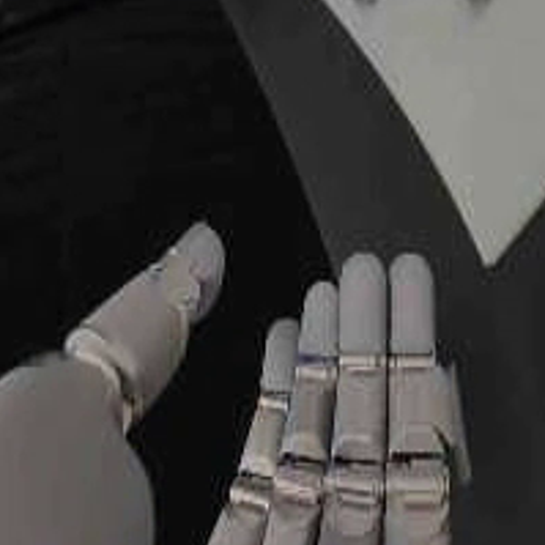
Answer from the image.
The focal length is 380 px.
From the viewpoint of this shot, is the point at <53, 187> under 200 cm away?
Yep
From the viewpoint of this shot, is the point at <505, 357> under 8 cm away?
Nope
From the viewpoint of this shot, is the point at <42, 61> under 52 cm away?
Nope
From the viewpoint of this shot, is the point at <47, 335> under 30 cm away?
Nope
